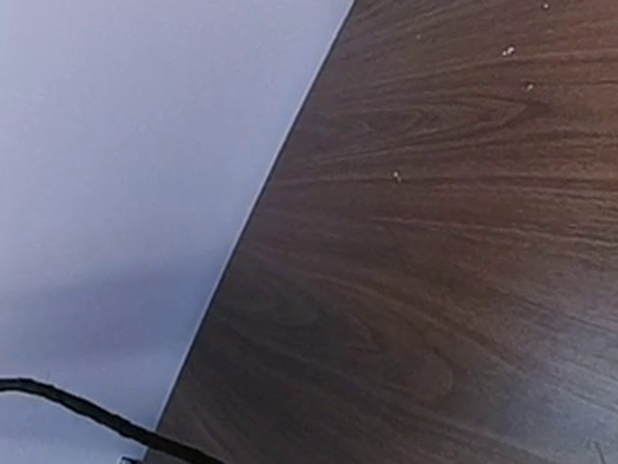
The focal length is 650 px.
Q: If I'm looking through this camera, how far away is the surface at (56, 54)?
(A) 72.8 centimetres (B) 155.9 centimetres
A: A
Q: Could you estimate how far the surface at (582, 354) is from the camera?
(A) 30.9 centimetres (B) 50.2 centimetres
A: A
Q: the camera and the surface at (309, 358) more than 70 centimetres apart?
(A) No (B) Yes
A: A
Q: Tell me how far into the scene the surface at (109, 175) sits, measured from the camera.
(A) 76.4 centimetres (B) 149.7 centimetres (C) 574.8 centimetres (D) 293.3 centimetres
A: A
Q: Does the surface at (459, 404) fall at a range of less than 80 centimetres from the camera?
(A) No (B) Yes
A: B
